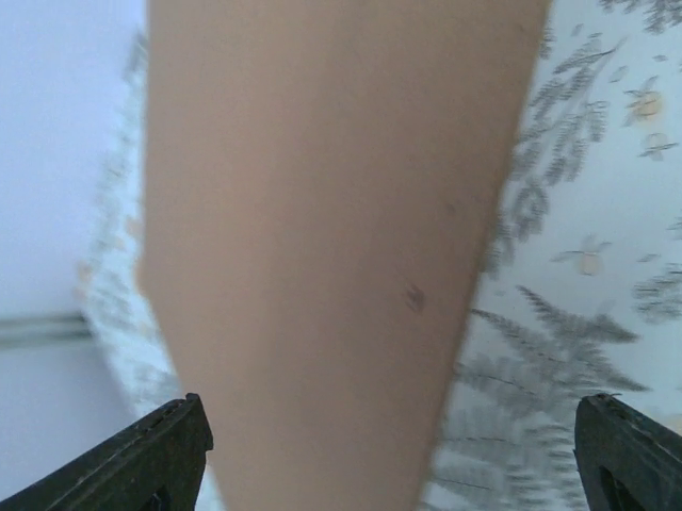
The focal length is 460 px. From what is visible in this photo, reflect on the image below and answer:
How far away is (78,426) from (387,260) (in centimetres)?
42.4

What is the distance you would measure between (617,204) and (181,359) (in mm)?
356

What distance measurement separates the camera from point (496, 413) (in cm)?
20.4

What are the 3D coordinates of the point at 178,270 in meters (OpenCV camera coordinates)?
(-0.140, 0.013, 0.413)

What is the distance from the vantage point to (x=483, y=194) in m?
0.21

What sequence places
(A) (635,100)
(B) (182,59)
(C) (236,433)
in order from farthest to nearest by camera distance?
(B) (182,59) > (C) (236,433) > (A) (635,100)

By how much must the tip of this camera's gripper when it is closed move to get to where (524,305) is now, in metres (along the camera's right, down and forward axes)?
(0.071, -0.012, 0.101)

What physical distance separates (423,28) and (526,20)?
0.06 meters

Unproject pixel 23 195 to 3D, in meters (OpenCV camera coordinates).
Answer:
(-0.331, -0.063, 0.509)

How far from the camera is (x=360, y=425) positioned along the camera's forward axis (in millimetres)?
262

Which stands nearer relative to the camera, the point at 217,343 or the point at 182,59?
the point at 217,343

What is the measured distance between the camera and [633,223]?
166 millimetres

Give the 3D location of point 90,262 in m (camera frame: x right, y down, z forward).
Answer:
(-0.292, 0.008, 0.564)

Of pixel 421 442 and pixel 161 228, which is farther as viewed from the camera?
pixel 161 228

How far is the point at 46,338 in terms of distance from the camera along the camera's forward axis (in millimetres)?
581

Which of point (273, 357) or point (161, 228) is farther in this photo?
point (161, 228)

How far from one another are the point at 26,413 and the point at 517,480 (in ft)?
1.63

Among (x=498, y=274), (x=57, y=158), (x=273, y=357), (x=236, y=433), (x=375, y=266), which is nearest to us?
(x=498, y=274)

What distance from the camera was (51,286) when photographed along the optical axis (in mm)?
583

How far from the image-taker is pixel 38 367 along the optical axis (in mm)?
545

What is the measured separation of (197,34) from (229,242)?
0.18 metres

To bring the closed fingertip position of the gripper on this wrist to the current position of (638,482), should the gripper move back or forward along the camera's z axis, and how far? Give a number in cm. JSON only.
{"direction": "back", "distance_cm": 3.8}

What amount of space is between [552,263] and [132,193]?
0.43m

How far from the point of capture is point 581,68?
0.18 meters

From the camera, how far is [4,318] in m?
0.56

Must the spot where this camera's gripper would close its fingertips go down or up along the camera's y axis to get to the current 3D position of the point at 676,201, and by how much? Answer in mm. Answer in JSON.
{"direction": "up", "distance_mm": 54}

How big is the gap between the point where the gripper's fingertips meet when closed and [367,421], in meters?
0.17
